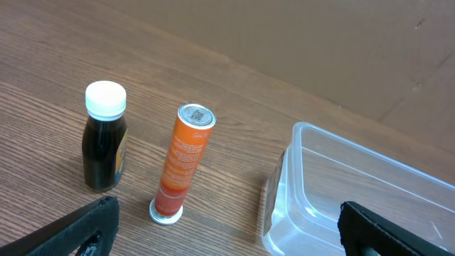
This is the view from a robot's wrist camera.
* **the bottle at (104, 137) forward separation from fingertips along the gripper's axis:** 9.6 cm.
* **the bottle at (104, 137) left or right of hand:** Left.
